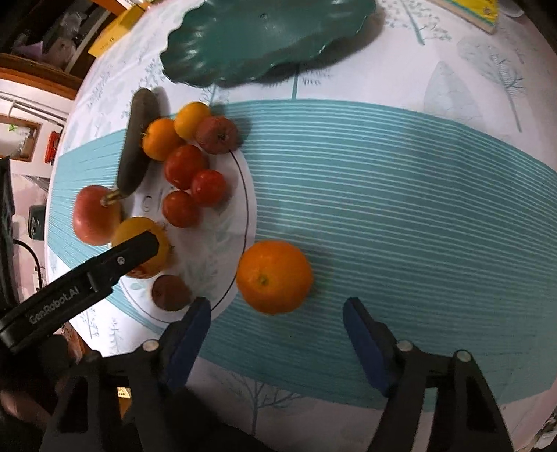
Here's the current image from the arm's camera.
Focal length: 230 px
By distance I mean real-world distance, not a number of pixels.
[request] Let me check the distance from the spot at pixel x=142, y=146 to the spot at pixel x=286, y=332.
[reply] 20.3cm
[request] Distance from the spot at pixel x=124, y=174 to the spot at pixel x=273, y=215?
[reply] 15.3cm
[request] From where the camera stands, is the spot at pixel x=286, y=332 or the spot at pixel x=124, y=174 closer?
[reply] the spot at pixel x=286, y=332
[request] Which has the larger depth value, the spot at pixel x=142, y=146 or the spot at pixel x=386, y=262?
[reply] the spot at pixel x=142, y=146
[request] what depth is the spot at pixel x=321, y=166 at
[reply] 14.9cm
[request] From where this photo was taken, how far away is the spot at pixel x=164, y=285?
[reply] 15.9cm
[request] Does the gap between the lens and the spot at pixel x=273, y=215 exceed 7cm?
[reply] yes
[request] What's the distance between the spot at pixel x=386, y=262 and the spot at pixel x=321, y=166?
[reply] 7.8cm
